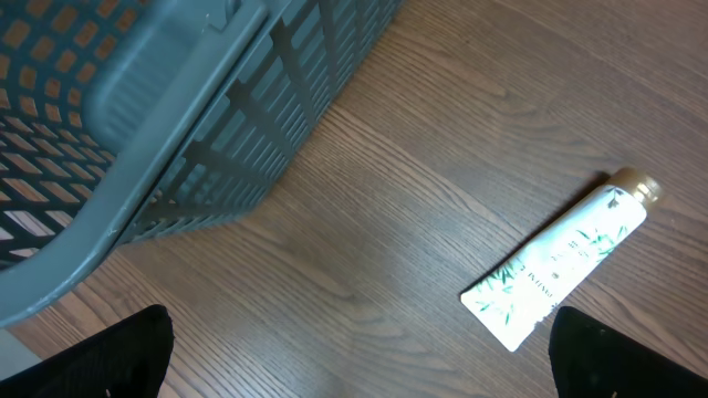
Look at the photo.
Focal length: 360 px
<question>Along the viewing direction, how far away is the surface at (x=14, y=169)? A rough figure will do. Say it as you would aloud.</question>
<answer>Ten inches.</answer>
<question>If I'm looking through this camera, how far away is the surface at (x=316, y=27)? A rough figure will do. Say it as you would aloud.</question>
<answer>Eight inches.</answer>
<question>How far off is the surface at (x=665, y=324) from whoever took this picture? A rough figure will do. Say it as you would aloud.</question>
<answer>Fifteen inches.</answer>
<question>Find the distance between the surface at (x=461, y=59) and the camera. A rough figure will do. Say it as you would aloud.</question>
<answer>Sixteen inches.</answer>
